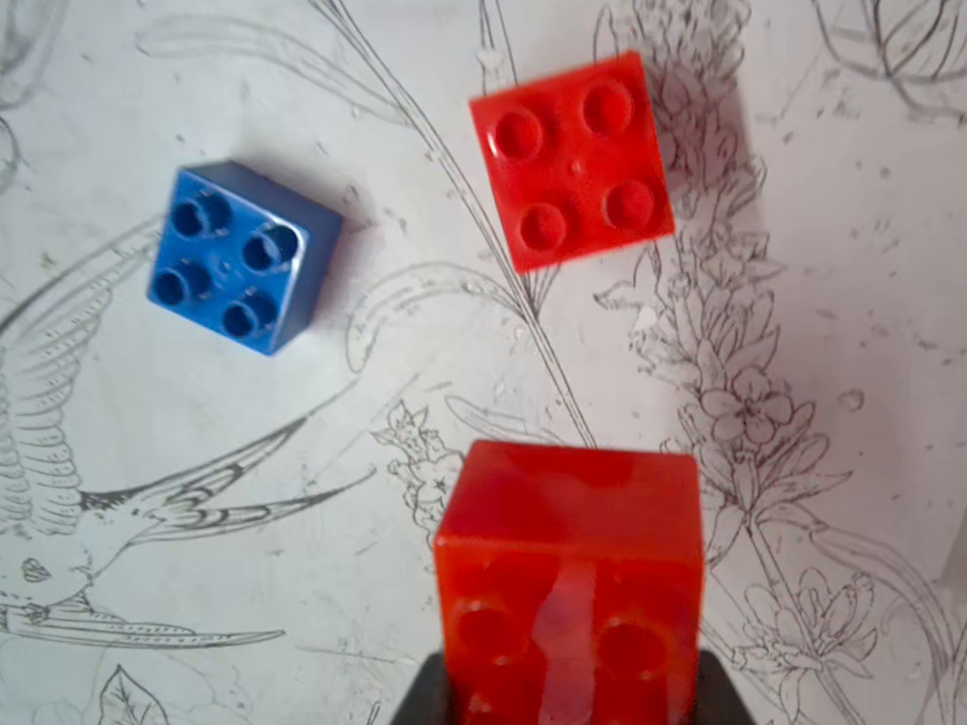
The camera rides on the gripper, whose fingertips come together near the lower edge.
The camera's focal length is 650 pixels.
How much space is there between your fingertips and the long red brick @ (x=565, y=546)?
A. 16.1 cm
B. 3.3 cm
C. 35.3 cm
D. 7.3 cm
B.
